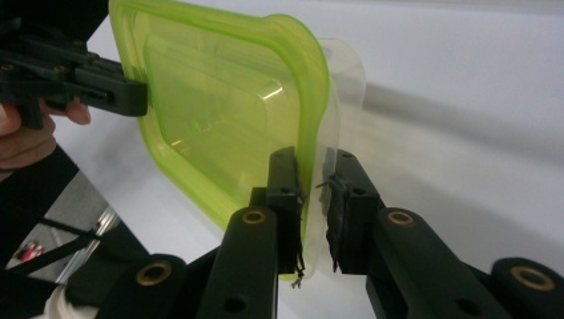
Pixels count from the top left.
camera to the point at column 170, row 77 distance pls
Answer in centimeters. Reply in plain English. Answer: The range from the camera to the point at column 170, row 77 is 16.9 centimeters.
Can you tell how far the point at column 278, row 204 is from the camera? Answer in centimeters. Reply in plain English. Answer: The point at column 278, row 204 appears at a camera distance of 7.7 centimeters.
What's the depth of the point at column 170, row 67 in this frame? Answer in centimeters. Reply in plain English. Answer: Measured from the camera, the point at column 170, row 67 is 16.5 centimeters away.
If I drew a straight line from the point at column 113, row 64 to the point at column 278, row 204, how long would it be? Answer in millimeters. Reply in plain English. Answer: The vector from the point at column 113, row 64 to the point at column 278, row 204 has a length of 186 millimeters.
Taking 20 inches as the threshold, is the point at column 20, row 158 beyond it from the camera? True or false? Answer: False
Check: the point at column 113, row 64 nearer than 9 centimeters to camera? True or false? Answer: False
